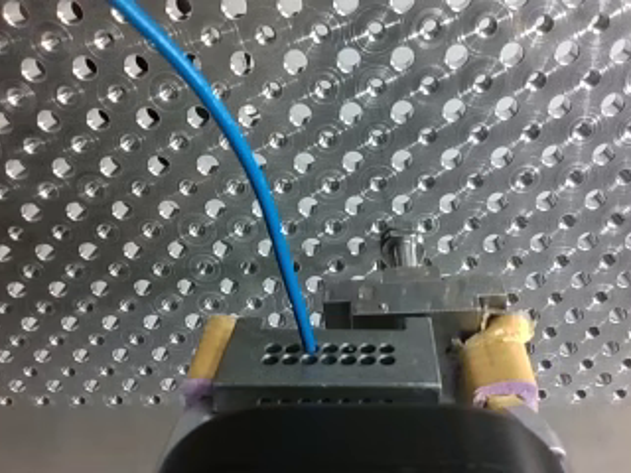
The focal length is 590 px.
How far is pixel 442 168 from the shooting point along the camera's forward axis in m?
0.24

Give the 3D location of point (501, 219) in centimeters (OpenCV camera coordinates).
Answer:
(7.9, -0.7, 24.8)

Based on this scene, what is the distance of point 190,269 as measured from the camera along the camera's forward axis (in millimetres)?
275

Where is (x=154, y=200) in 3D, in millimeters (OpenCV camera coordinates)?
(-68, -15, 259)

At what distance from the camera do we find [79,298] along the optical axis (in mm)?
289

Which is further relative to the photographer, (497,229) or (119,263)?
(119,263)

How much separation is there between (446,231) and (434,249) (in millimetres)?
10

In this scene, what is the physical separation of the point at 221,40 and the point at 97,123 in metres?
0.06

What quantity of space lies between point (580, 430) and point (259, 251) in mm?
194

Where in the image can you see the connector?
(369, 379)

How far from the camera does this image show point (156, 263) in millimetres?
275

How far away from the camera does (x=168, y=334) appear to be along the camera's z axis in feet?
0.97

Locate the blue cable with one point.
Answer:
[243,152]

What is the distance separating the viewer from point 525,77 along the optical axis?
0.22 meters

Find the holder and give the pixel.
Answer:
(399, 296)

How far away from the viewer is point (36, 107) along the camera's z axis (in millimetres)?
244

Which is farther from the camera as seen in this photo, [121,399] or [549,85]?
[121,399]

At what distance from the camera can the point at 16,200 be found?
10.44 inches

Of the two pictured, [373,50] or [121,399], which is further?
[121,399]

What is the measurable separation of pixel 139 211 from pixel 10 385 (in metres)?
0.13
